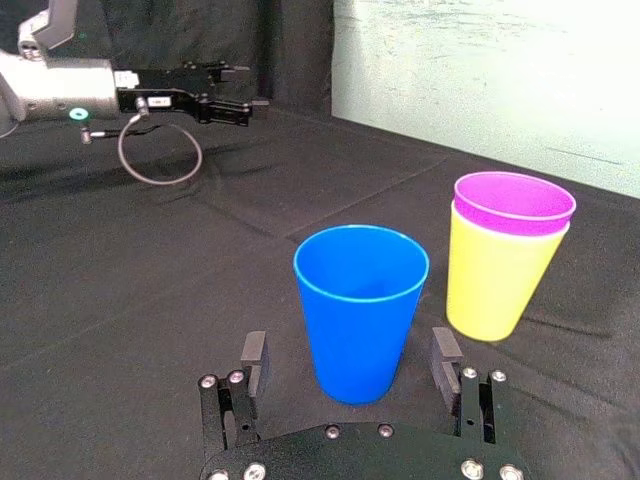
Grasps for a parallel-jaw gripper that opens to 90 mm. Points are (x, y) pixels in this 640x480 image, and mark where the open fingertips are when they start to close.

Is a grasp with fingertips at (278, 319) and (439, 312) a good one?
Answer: Yes

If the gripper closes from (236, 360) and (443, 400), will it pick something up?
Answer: No

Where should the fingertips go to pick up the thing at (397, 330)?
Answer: [[276, 299], [443, 311]]

